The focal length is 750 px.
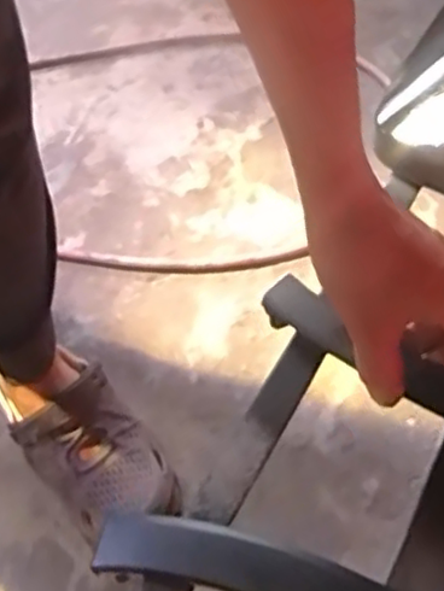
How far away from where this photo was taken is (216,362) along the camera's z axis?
880mm

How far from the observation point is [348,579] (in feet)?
1.347

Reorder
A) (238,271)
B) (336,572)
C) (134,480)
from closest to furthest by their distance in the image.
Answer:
(336,572) → (134,480) → (238,271)

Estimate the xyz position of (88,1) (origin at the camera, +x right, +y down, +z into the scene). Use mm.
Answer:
(-235, -512, 1250)

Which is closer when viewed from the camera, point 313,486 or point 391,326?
point 391,326

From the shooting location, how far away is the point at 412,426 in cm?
83.3

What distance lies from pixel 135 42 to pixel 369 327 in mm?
899

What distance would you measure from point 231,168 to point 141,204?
0.133 m

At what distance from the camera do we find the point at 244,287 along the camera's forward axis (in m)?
0.934

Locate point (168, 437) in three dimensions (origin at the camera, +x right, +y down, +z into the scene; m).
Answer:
(-0.056, 0.141, 0.833)

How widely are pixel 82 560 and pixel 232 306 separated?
0.307 meters

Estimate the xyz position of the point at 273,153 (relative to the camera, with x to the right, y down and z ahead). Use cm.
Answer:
(7.1, -19.8, 103.0)

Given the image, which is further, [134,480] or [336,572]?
[134,480]

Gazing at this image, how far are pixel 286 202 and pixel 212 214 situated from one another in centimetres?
9.9

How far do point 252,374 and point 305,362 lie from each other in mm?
374

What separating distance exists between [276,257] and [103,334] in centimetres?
23.3

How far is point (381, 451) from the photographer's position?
2.693 feet

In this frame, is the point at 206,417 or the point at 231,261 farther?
the point at 231,261

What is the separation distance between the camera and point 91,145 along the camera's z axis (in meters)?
1.066

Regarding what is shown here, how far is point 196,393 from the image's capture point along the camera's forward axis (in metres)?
0.861

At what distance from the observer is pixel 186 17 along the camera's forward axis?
3.995ft

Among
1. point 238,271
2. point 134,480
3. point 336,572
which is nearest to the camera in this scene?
point 336,572

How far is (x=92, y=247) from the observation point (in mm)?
964
